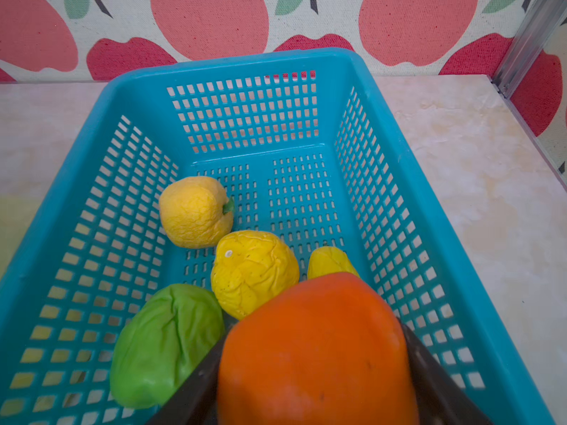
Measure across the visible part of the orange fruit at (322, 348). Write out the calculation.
Real size ~ 5.7 cm
Edge pixels: (224, 348), (406, 348)
Size in pixels = 406 - 224 = 182 px
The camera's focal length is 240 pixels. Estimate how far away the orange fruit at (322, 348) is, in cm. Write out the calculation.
Distance = focal length * real size / size in pixels = 240 * 5.7 / 182 = 7.5 cm
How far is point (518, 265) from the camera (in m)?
0.243
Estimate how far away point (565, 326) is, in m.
0.213
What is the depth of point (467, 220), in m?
0.271
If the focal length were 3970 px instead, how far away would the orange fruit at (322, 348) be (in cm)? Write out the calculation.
Distance = focal length * real size / size in pixels = 3970 * 5.7 / 182 = 124.3 cm
